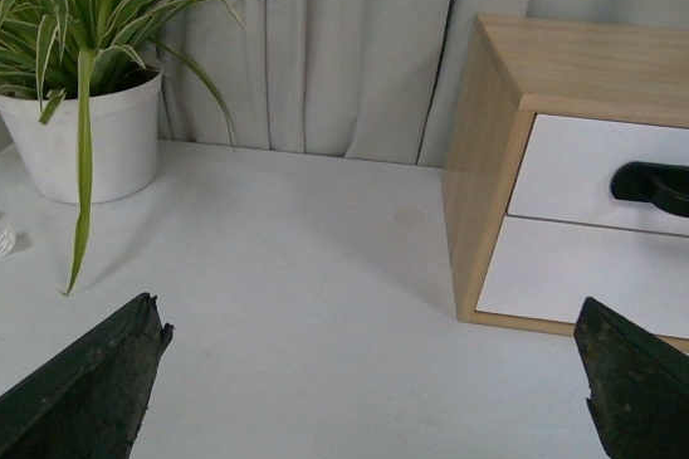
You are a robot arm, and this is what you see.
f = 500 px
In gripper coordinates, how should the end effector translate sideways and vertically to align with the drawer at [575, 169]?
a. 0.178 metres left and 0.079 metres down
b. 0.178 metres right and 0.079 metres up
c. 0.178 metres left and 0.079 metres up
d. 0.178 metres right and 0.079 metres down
d
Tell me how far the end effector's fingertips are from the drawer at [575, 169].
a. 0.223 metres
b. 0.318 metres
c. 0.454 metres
b
